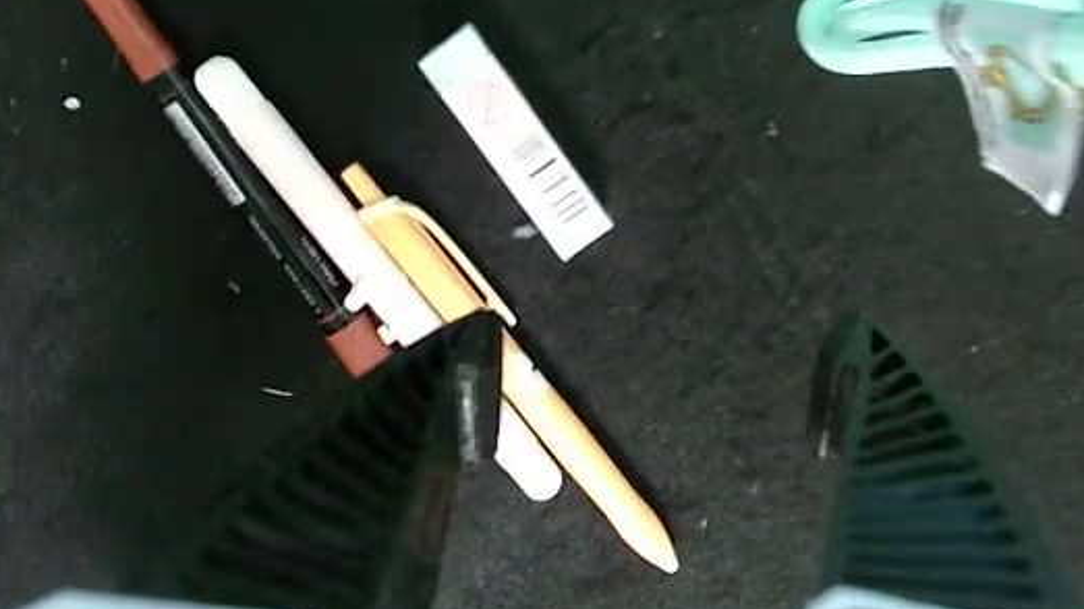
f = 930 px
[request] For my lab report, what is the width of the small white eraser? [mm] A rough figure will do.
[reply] 17
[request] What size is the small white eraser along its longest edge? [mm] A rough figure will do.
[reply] 65
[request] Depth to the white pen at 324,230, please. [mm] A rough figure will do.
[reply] 237
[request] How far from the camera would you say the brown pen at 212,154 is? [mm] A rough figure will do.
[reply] 234
